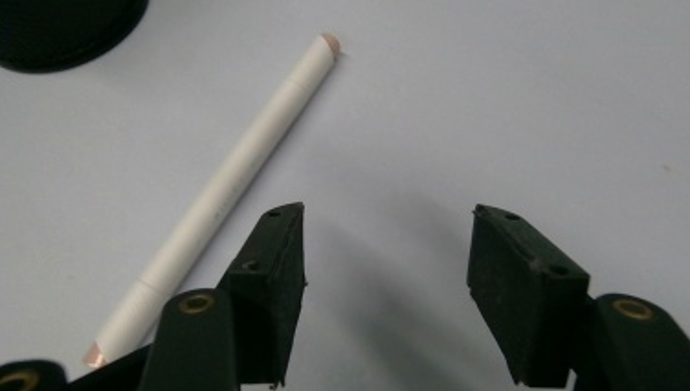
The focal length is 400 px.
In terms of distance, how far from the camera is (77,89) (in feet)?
0.58

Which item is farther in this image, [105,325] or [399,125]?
[399,125]

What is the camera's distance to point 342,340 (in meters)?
0.13

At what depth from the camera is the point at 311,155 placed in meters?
0.16

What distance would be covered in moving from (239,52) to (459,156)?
10.7 centimetres

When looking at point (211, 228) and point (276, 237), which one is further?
point (211, 228)

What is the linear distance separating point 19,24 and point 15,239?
4.09 inches

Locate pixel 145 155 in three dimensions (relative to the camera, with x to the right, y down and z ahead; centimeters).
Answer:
(-8.1, -1.6, 16.2)

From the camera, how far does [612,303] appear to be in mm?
64

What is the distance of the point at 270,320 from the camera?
7.0 centimetres

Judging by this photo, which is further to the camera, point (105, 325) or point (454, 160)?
point (454, 160)

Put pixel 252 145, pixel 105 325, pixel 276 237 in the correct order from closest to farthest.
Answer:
pixel 276 237
pixel 105 325
pixel 252 145

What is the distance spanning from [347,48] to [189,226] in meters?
0.10

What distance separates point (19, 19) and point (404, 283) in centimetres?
21.0

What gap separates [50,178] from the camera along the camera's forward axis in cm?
16.0

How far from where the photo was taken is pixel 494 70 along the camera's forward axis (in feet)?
0.56

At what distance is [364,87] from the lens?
0.559 ft

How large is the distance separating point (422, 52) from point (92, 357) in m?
0.17

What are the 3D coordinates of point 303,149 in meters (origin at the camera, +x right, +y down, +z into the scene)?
(-0.016, -0.018, 0.160)

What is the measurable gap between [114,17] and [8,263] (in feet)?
0.37

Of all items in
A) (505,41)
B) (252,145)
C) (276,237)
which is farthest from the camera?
(505,41)

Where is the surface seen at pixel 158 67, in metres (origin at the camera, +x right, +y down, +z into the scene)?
(-0.083, -0.058, 0.180)

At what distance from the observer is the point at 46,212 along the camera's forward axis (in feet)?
0.51
